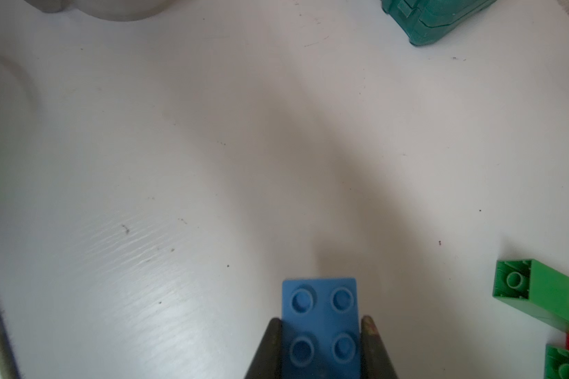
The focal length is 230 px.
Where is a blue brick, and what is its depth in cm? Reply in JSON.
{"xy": [320, 346], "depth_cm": 8.2}
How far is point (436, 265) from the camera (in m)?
0.199
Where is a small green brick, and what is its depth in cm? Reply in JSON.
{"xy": [532, 287], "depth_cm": 17.8}
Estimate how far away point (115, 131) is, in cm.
17.0
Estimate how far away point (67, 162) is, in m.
0.158
